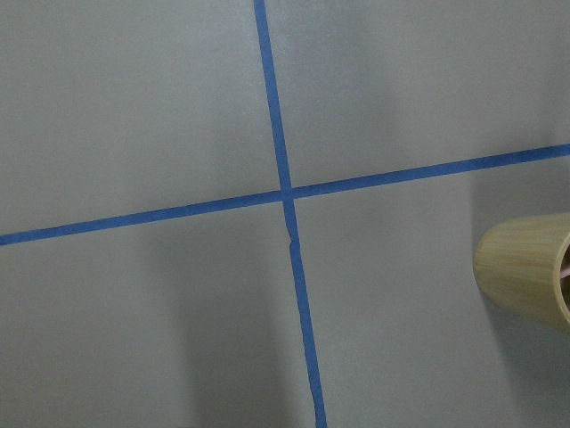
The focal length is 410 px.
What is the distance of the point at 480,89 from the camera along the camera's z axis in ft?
1.203

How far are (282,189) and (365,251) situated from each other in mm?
93

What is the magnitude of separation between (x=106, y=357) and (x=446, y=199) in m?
0.344

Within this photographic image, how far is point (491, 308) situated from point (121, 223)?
0.343m

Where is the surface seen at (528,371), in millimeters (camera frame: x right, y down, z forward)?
(211, 138, 357)

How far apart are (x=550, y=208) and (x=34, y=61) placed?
49.8 cm

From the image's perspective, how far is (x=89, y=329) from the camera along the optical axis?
0.386 metres

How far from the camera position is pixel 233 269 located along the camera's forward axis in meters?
0.378

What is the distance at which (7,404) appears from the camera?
1.281ft

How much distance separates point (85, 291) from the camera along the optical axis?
1.271 feet

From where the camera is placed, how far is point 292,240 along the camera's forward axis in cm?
37.5

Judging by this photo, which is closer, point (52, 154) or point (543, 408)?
point (543, 408)

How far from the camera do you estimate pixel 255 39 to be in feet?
1.254

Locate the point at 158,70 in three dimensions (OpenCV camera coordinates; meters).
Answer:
(-0.120, -0.133, 0.388)

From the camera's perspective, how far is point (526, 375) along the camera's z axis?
1.170 feet

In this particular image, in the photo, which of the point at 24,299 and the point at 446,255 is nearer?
the point at 446,255

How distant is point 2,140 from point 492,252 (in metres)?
0.456

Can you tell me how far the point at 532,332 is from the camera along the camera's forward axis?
35.7 centimetres

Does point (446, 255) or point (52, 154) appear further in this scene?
point (52, 154)

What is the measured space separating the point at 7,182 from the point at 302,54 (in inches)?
12.08

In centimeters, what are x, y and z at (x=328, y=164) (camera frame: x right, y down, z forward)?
(3.8, -4.4, 37.5)
